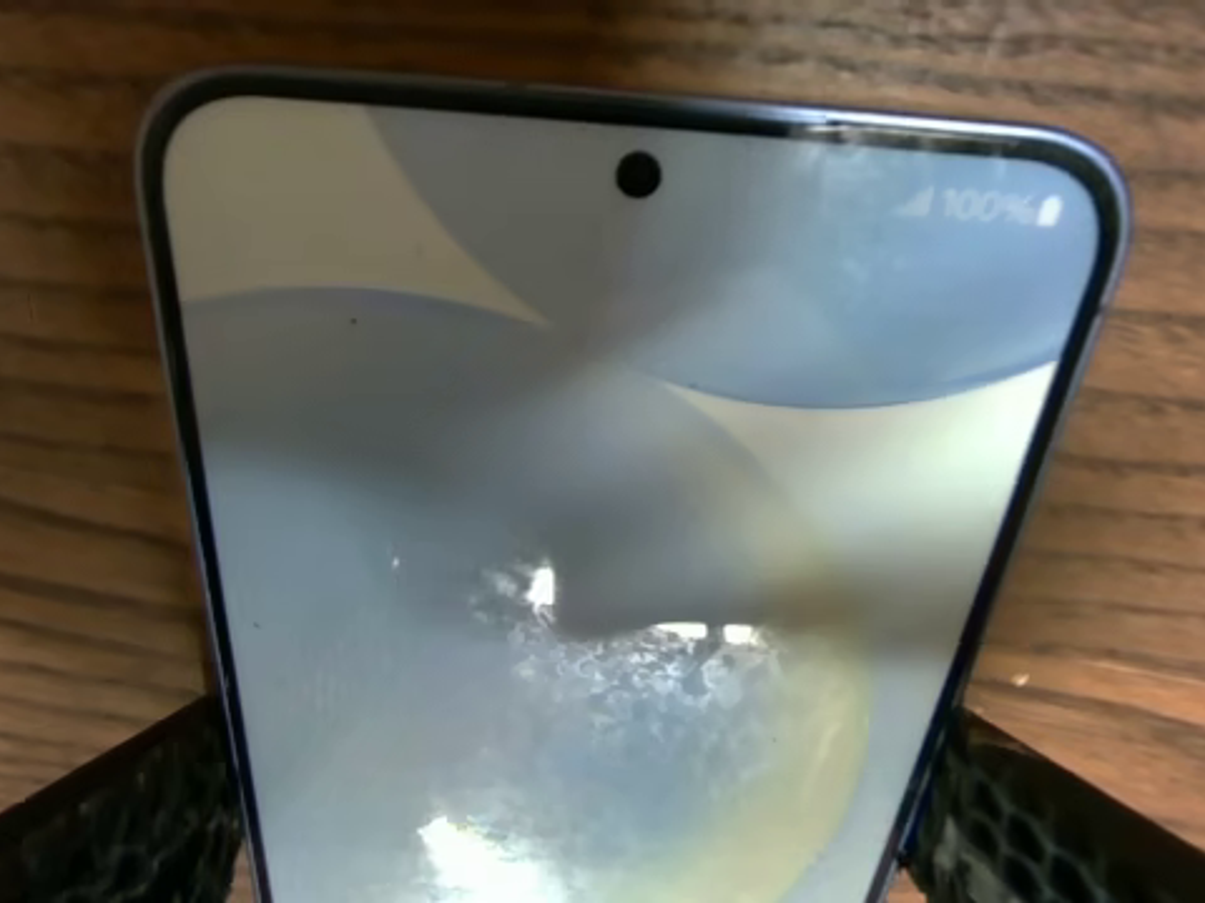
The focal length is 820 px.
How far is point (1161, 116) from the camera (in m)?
0.07
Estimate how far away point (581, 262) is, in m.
0.07
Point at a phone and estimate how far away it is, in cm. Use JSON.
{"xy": [623, 354], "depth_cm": 6.9}
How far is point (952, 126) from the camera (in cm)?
6.4
